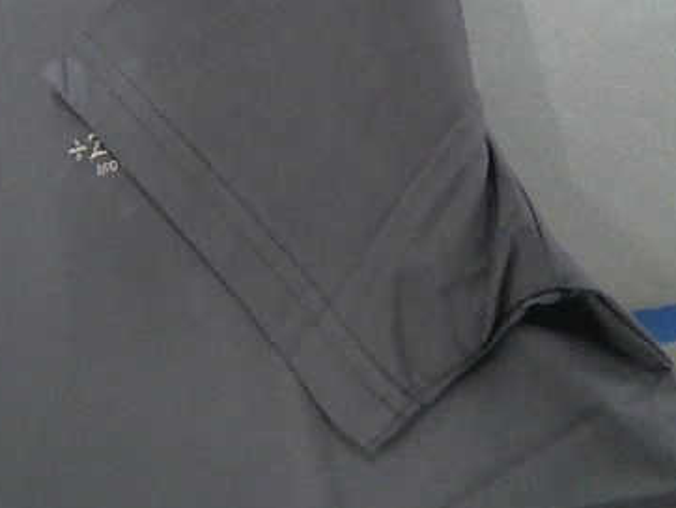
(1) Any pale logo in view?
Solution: Yes
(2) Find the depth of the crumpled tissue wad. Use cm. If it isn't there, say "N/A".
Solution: N/A
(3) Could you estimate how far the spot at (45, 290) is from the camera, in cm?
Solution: 30.4 cm
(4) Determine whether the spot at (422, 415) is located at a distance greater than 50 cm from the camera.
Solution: No
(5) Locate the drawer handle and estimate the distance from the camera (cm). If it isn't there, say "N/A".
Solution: N/A
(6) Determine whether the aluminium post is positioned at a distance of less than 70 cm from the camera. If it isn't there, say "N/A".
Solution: N/A
